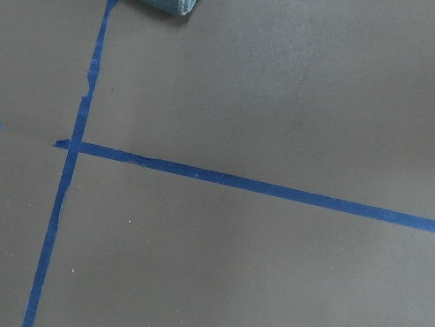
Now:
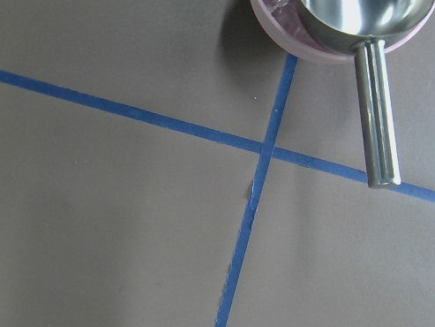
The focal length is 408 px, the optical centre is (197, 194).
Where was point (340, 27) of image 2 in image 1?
out of view
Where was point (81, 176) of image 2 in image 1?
[338, 282]
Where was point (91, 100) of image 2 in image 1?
[344, 205]
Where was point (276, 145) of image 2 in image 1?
out of view
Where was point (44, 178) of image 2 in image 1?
[301, 286]
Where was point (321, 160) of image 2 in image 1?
out of view
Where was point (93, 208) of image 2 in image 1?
[351, 315]
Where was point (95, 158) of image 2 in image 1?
[351, 264]
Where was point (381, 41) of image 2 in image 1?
out of view
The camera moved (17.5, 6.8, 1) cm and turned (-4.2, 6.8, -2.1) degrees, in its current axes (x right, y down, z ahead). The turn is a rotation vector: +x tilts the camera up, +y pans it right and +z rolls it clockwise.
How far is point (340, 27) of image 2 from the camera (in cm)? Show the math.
Same point in image 1: out of view, so can't triangulate
Estimated depth ≈ 27.6 cm
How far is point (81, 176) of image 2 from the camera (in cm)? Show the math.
Same point in image 1: (338, 282)
Lens distortion: small
Without the rotation = (338, 282) rotated by (4.2, -6.8, 2.1) degrees = (282, 253)
Parallax in x = 282 - 81 = 201 px
Pixels from centre = 282 - 197 = 85 px
Depth = (focal length * move right - pixels from centre * move ahead) / parallax = (408 * 17.5 - 85 * 1) / 201 = (7140 - 85) / 201 = 7055 / 201 = 35.1 cm
